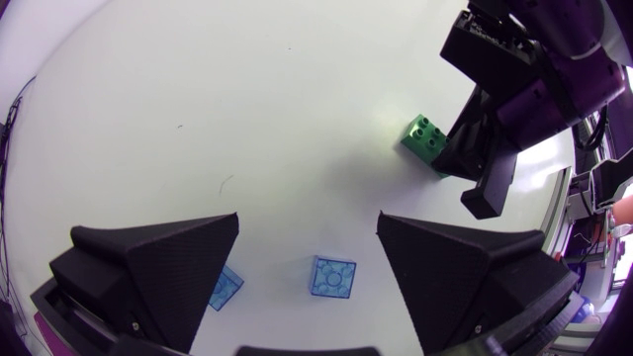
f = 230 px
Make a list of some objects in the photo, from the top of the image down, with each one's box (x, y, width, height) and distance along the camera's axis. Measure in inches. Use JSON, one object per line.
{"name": "green toy brick", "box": [401, 115, 47, 52], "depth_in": 7.5}
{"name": "translucent blue toy brick", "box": [310, 256, 46, 43], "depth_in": 6.1}
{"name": "translucent blue toy brick", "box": [209, 266, 34, 46], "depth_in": 5.7}

